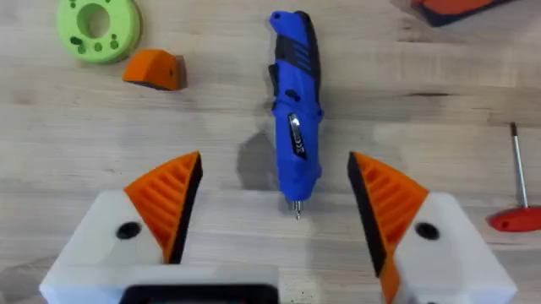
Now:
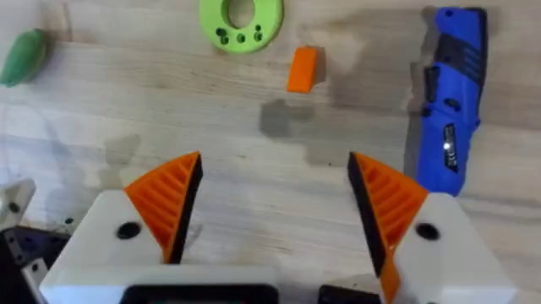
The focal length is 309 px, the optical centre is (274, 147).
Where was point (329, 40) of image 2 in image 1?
[186, 49]
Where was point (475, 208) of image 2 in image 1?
[343, 202]
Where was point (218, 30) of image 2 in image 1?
[73, 39]
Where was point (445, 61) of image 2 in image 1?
[282, 57]
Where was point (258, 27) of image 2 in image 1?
[113, 36]
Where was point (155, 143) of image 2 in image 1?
[17, 164]
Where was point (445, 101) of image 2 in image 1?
[286, 92]
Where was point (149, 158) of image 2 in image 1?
[9, 180]
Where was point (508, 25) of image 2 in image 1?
[336, 30]
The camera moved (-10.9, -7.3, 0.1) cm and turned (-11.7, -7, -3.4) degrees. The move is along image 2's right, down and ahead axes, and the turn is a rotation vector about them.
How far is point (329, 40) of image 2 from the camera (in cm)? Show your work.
Same point in image 1: (186, 49)
Lens distortion: small
Corrected for the turn = (186, 49) rotated by (11.7, 7, 3.4) degrees = (228, -27)
Parallax in x = 228 - 329 = -101 px
Pixels from centre = 228 - 274 = -46 px
Depth = (focal length * move right - pixels from centre * move ahead) / parallax = (309 * (-10.9) - (-46) * 0.1) / (-101) = (-3368.1 - (-4.6)) / (-101) = -3363.5 / (-101) = 33.3 cm
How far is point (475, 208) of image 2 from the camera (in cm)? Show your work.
Same point in image 1: (343, 202)
Lens distortion: small
Corrected for the turn = (343, 202) rotated by (11.7, 7, 3.4) degrees = (381, 144)
Parallax in x = 381 - 475 = -94 px
Pixels from centre = 381 - 274 = 107 px
Depth = (focal length * move right - pixels from centre * move ahead) / parallax = (309 * (-10.9) - 107 * 0.1) / (-94) = (-3368.1 - 10.7) / (-94) = -3378.8 / (-94) = 35.9 cm
